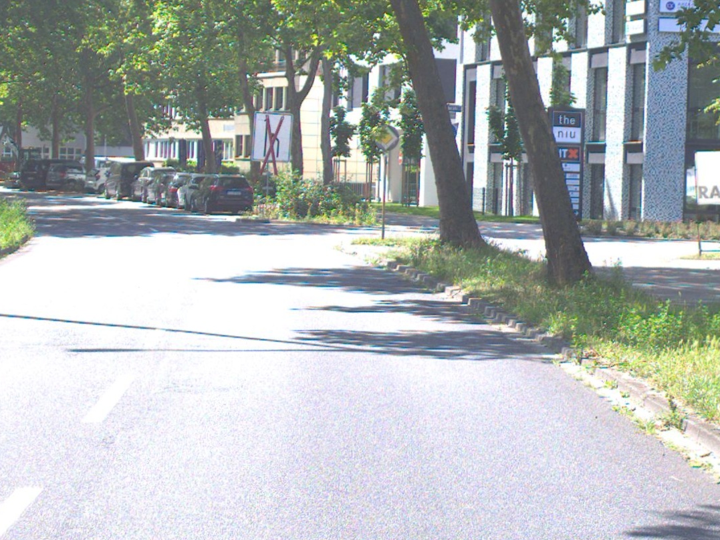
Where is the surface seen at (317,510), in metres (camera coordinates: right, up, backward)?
(-0.20, -1.14, -11.01)

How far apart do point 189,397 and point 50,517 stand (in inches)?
210

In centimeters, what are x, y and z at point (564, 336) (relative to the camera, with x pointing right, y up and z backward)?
(195, -64, -2187)

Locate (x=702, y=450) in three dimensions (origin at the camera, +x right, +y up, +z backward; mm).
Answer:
(2025, -1060, -13488)

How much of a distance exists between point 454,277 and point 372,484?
23318mm

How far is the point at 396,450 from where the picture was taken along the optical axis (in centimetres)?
1324

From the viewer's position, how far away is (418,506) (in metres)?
11.1

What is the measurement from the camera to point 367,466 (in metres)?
12.5

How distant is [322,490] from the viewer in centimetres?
1156

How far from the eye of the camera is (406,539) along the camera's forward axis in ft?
33.1

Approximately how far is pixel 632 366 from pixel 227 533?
846 centimetres

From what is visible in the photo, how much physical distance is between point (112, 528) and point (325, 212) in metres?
62.6

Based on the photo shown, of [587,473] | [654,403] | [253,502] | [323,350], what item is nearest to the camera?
[253,502]

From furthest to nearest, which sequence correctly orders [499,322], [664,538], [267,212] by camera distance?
[267,212] > [499,322] > [664,538]

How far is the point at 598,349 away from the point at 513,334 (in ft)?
14.7

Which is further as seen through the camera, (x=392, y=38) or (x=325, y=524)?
(x=392, y=38)

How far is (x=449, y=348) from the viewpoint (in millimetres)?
21274

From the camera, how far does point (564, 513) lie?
1101 cm

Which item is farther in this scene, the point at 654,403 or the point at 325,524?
the point at 654,403

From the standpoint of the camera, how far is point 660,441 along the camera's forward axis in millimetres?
13901

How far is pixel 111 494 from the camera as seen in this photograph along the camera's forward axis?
11279 mm

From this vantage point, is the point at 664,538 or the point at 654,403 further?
the point at 654,403

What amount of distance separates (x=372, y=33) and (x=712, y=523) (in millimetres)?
32452
